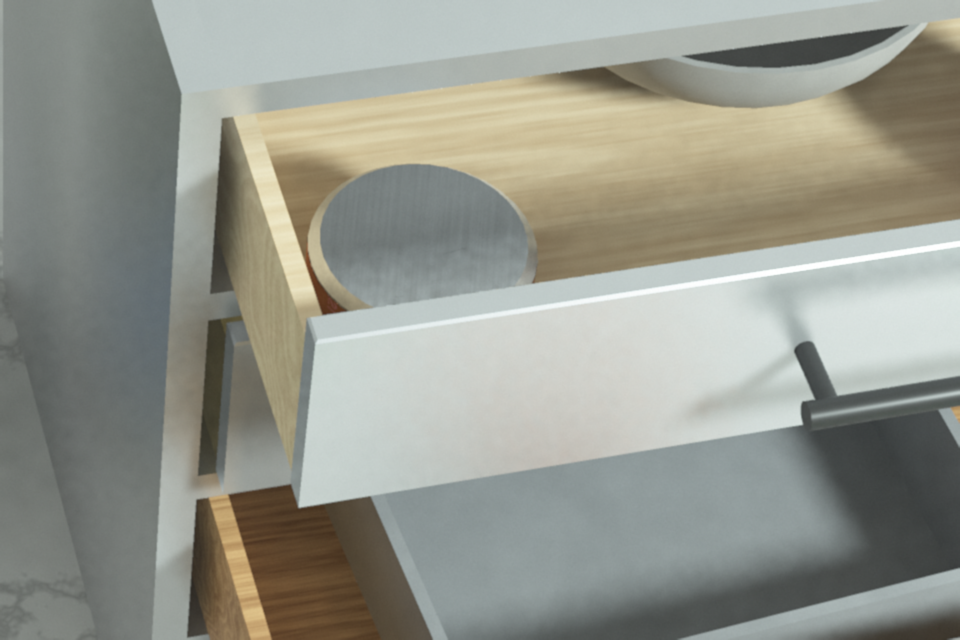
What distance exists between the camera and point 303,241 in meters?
1.352

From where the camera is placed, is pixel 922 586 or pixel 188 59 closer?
pixel 188 59

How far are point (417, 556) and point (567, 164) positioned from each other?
22.3 cm

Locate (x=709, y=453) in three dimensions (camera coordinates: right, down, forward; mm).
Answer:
(102, 59, 1586)

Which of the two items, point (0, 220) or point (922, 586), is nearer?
point (922, 586)

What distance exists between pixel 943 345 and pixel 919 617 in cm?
21.6

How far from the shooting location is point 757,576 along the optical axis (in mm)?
1544

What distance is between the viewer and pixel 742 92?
136.4 cm

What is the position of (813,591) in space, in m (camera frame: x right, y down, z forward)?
(0.144, 0.117, 1.542)

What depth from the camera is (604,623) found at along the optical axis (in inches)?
59.81

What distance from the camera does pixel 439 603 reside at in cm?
151.7

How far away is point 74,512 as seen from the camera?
5.447 ft

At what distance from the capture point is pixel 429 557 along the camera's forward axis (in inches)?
60.34

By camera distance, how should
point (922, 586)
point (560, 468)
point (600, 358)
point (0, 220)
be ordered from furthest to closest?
point (0, 220)
point (560, 468)
point (922, 586)
point (600, 358)

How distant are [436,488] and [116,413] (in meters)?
0.151

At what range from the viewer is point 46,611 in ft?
5.427

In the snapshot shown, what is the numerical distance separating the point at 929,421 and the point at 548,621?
0.618 feet

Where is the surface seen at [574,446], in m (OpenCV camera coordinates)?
(0.034, 0.046, 1.289)

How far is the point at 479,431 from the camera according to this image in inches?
49.85

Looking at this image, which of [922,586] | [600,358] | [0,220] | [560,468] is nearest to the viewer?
[600,358]

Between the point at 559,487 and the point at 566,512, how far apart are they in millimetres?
14

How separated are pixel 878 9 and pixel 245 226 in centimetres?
24.7
